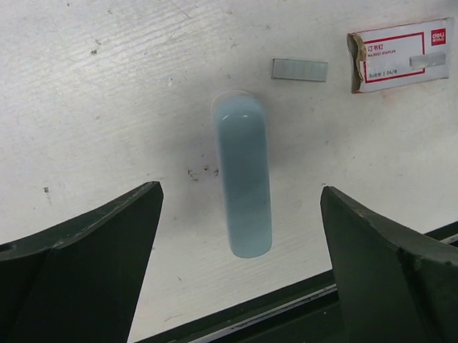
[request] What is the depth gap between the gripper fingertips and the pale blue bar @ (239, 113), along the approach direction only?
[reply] That'd be 3.9 centimeters.
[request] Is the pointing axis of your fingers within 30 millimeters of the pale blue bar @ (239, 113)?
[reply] Yes.
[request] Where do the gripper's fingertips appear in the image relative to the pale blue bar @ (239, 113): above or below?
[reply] In the image, the gripper's fingertips are below the pale blue bar @ (239, 113).
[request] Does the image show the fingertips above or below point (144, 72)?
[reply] The fingertips appear below point (144, 72) in the image.
